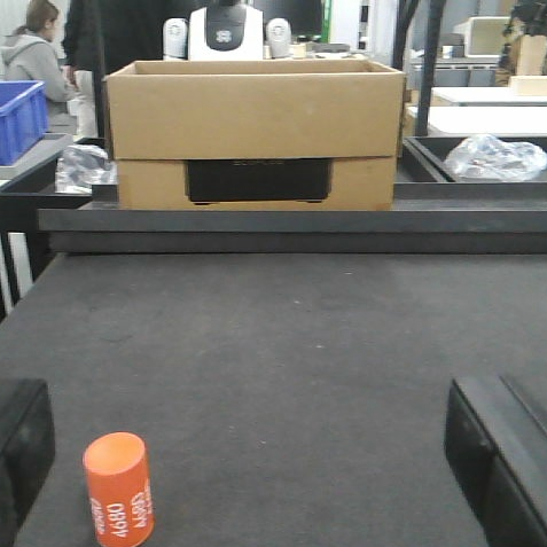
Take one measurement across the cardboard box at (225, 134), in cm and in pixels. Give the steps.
Real size ≈ 44.9 cm
Edge pixels: (112, 134), (398, 134)
Size in pixels = 398 - 112 = 286 px
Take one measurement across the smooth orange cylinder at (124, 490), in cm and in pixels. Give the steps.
Real size ≈ 4.5 cm
Edge pixels: (89, 495), (149, 487)
Size in pixels = sqrt((149 - 89)^2 + (495 - 487)^2) = 61 px
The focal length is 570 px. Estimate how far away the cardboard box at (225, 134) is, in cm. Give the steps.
Depth = focal length * real size / size in pixels = 570 * 44.9 / 286 = 89.5 cm
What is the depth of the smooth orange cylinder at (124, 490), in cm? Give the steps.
Depth = focal length * real size / size in pixels = 570 * 4.5 / 61 = 42.0 cm
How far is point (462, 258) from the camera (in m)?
0.935
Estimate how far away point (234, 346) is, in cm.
70.4
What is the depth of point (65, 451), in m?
0.548
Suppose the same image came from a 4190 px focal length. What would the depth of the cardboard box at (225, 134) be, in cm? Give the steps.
Depth = focal length * real size / size in pixels = 4190 * 44.9 / 286 = 657.8 cm
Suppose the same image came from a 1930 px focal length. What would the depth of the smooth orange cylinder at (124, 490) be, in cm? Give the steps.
Depth = focal length * real size / size in pixels = 1930 * 4.5 / 61 = 142.4 cm
